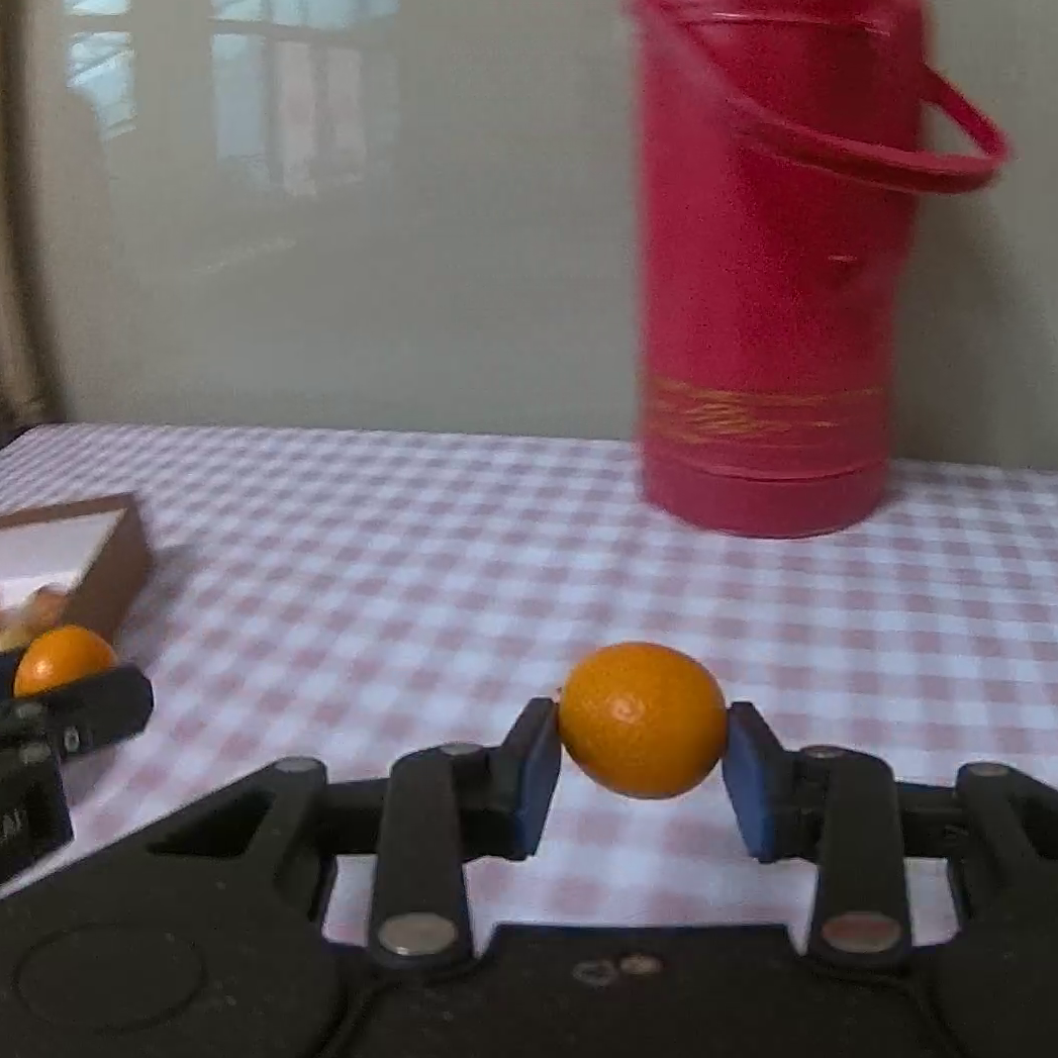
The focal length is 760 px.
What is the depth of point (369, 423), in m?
0.597
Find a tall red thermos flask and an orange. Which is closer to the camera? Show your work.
Tall red thermos flask: at (787, 80), depth: about 29.3 cm
Orange: at (641, 709), depth: about 13.3 cm
Depths: 13.3 < 29.3
Closer to the camera: orange
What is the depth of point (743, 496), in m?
0.393
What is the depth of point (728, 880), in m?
0.215
